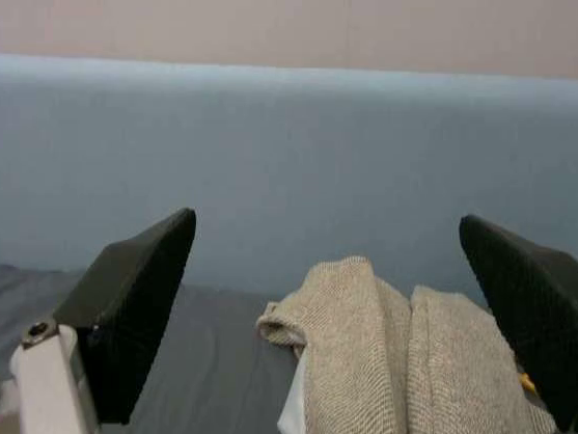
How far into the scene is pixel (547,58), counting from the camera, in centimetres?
Its depth is about 75.3 centimetres.

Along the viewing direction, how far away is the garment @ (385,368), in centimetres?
About 37.2 centimetres from the camera.

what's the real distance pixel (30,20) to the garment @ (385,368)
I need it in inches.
Around 40.0 inches.

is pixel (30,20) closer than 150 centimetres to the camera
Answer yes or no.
Yes

